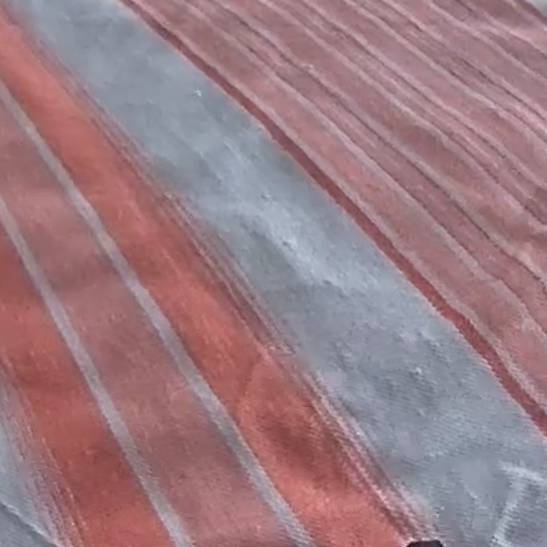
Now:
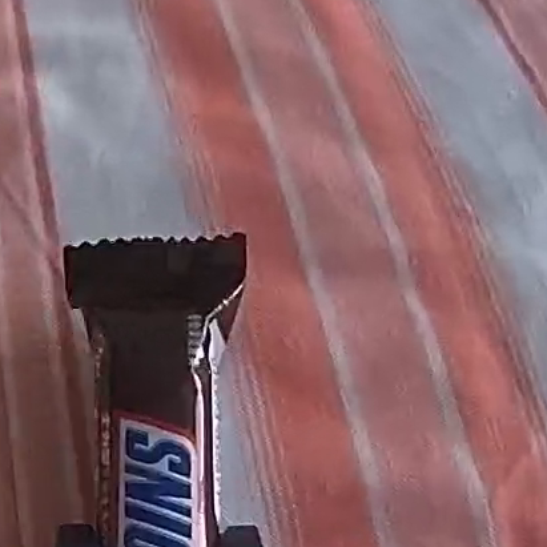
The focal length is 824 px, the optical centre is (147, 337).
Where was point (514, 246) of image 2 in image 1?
[214, 207]
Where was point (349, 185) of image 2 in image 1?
[66, 220]
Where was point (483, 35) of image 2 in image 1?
[169, 61]
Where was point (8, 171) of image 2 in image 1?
out of view
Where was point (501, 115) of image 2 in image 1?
[189, 115]
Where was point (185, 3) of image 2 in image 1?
out of view
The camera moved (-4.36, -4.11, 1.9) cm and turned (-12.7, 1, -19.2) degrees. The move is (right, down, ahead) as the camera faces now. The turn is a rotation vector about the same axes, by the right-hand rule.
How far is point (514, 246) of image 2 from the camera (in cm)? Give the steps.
Same point in image 1: (214, 207)
Lens distortion: too large to triangulate
Depth by eye ≈ 14.5 cm
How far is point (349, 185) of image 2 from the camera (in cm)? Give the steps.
Same point in image 1: (66, 220)
Lens distortion: too large to triangulate
Depth by eye ≈ 15.3 cm
